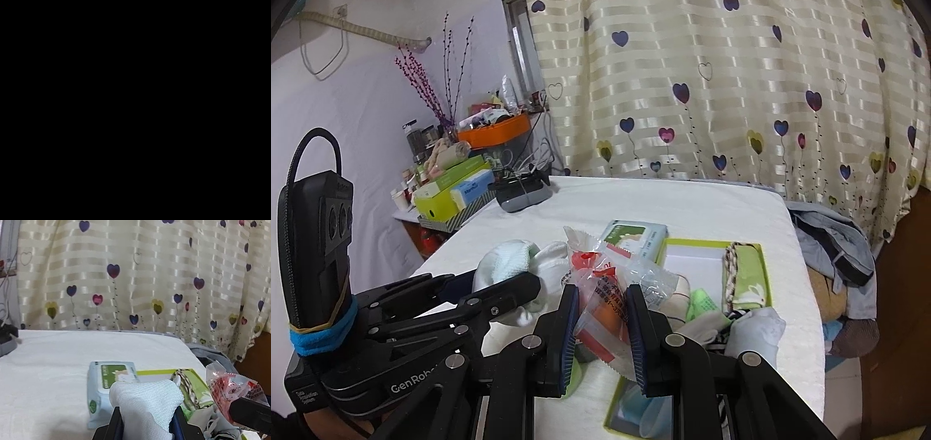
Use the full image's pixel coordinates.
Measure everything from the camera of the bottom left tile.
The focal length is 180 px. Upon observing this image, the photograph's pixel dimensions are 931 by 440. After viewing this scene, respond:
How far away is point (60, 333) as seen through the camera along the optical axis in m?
0.552

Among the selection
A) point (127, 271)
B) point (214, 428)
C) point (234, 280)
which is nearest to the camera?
point (214, 428)

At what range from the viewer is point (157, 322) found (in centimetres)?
86.4

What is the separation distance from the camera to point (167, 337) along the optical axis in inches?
25.26

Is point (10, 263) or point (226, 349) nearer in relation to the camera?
point (10, 263)

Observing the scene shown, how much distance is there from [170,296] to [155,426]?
0.757 metres

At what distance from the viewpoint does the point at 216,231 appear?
28.26 inches

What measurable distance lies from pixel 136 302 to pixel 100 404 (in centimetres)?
57.2

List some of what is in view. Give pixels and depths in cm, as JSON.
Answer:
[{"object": "white cloth-covered table", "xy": [18, 400], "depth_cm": 27.8}, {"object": "packet", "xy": [230, 392], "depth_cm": 10.9}]

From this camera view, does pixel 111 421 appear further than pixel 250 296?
No

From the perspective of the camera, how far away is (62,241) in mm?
587

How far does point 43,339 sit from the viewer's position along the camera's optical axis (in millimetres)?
504

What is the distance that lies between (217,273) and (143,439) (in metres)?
0.909

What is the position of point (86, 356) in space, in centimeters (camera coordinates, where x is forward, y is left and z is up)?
(45.6, 13.2, -6.7)

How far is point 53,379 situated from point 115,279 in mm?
524

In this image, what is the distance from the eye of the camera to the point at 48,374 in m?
0.369

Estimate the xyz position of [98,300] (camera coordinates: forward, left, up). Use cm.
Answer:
(75.1, 16.0, 13.2)

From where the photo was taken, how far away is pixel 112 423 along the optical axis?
3.46 inches
